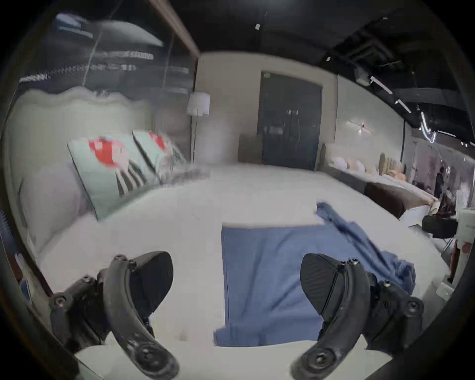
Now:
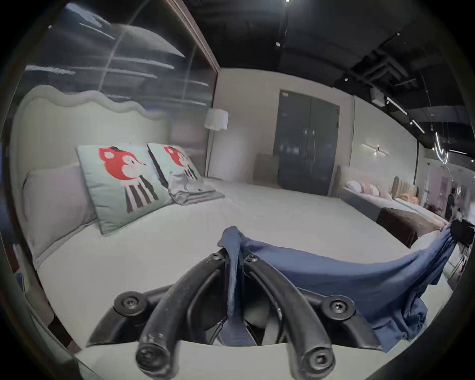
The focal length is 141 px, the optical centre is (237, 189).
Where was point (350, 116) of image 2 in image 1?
[334, 95]
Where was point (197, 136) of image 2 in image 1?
[180, 121]
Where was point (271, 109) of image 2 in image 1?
[253, 91]
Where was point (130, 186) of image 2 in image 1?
[120, 173]
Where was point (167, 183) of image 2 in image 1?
[155, 166]
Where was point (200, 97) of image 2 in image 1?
[180, 84]
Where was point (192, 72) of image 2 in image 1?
[172, 59]
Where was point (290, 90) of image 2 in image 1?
[271, 71]
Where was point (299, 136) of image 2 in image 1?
[282, 116]
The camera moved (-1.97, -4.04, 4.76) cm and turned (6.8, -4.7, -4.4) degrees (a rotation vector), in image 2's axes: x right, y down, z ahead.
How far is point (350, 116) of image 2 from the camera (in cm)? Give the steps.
In image 1: (334, 95)
Lens distortion: too large to triangulate
Estimated depth ~ 228.2 cm
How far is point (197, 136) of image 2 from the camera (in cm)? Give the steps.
In image 1: (180, 121)
Lens distortion: too large to triangulate
Estimated depth ~ 225.8 cm
